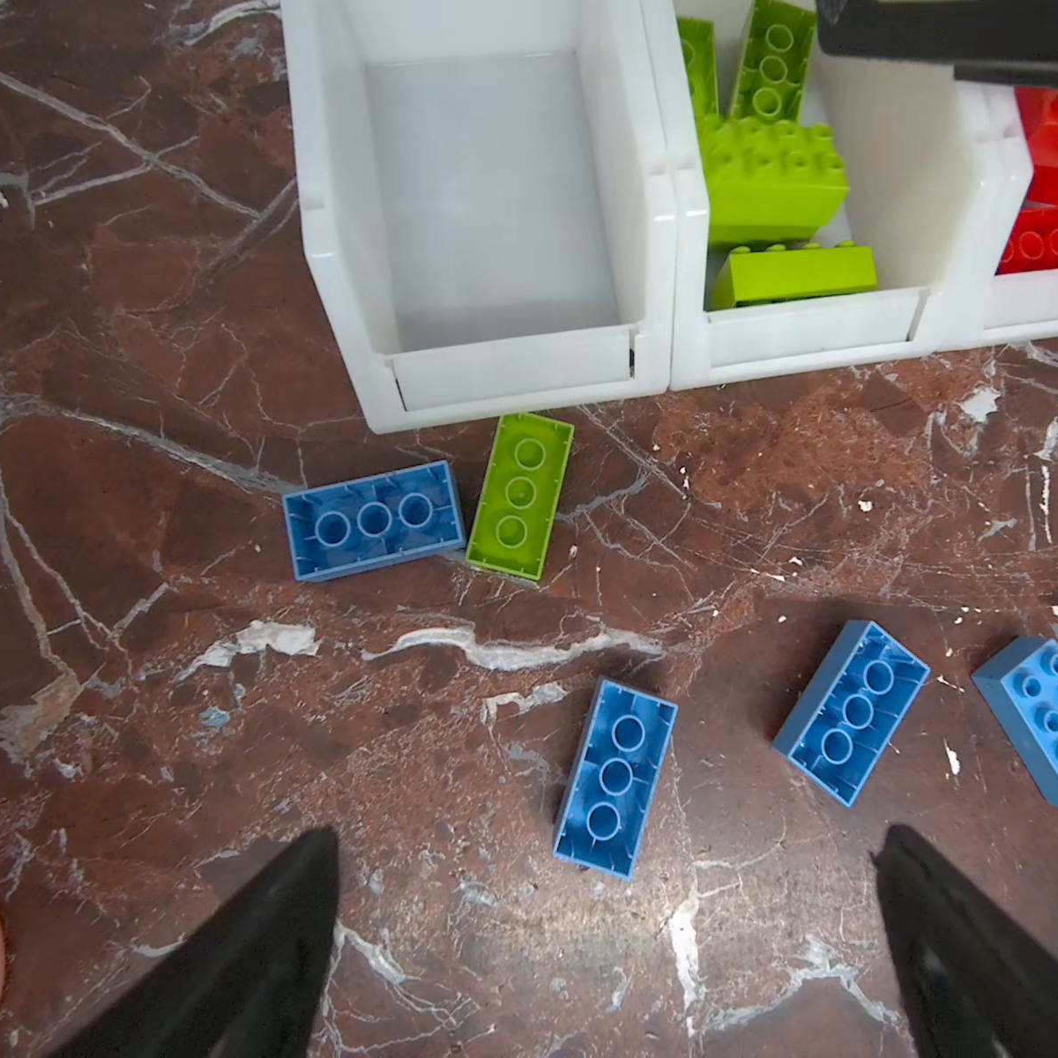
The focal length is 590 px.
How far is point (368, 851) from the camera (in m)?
0.239
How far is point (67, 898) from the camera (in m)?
0.227
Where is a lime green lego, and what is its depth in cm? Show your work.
Position in the image: (531, 443)
Edge pixels: (483, 485), (557, 503)
Apparent size = √((557 - 483)² + (503 - 485)²) = 76 px
Real size ≈ 3.2 cm
Distance from the camera = focal length × real size / apparent size = 590 × 3.2 / 76 = 24.8 cm
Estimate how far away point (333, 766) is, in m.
0.242
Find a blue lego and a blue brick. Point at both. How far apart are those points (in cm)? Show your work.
Blue lego: at (630, 721), depth ≈ 23.9 cm
Blue brick: at (853, 703), depth ≈ 24.9 cm
Difference in the image plane ≈ 9.4 cm
Depth difference = 24.9 - 23.9 = 1.0 cm
Total distance = √(difference in the image plane² + depth difference²) = √(9.4² + 1.0²) = 9.5 cm
